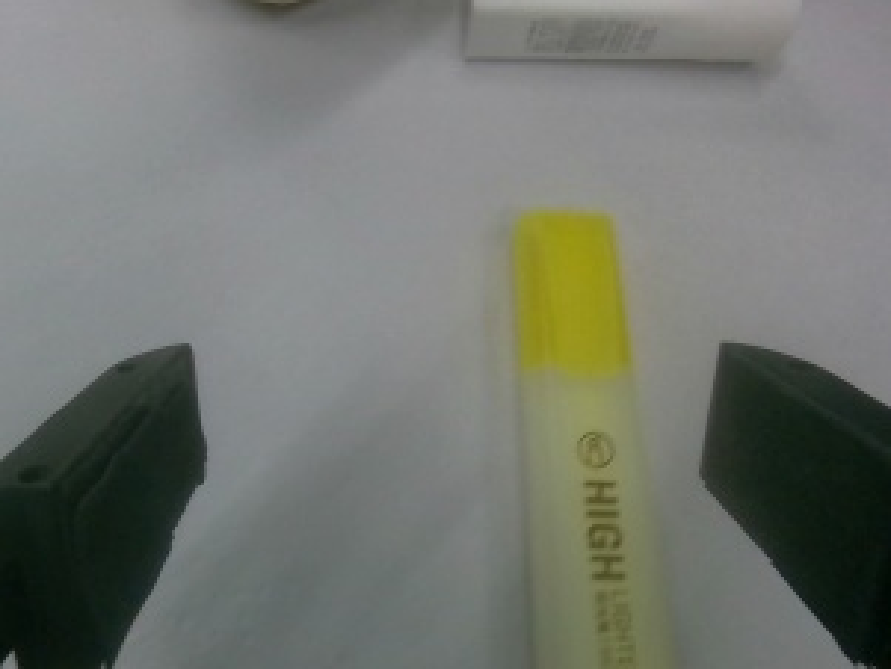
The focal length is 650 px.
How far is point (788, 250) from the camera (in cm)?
16.8
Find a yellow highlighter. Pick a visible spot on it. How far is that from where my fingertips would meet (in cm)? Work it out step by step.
Where the fingertips would meet: at (446, 380), depth ≈ 11.4 cm
Yellow highlighter: at (596, 590), depth ≈ 12.3 cm
Ahead = object depth - fingertip depth = 12.3 - 11.4 = 0.9 cm
Right of the fingertips ≈ 3.0 cm
Down from the fingertips ≈ 4.1 cm
Distance = √(ahead² + right² + down²) = √(0.9² + 3.0² + 4.1²) = 5.2 cm
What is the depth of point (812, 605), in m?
0.076
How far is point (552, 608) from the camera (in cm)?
12.5
